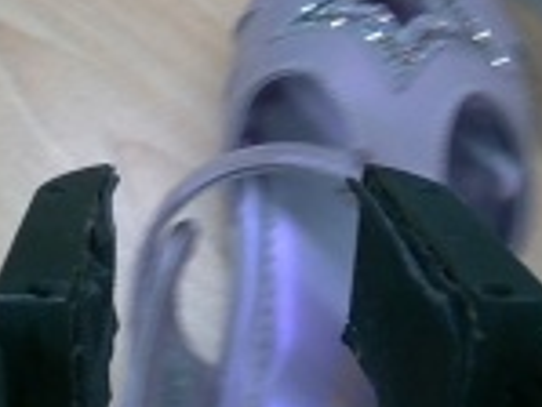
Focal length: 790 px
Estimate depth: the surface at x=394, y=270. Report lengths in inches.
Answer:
3.5in
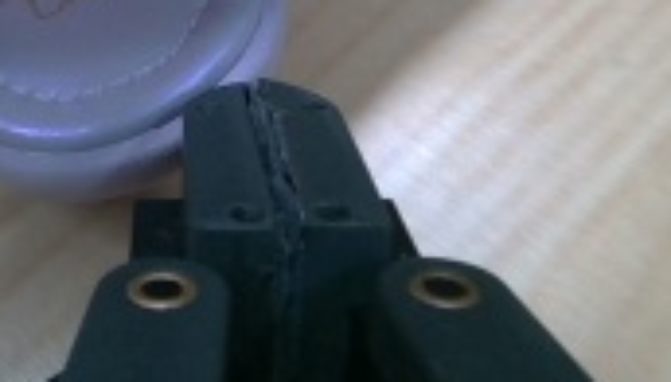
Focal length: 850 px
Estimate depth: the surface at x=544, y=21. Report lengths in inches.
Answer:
5.7in
